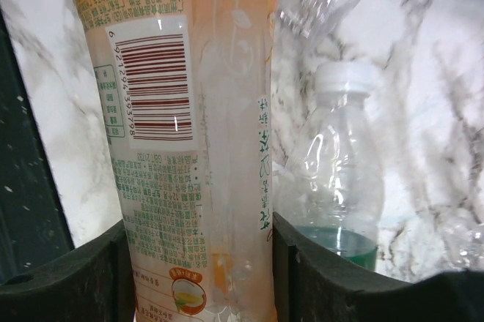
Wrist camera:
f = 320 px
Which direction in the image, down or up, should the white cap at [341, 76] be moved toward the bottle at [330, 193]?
Down
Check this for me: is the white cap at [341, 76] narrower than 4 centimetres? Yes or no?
Yes
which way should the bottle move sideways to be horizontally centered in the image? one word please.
Left
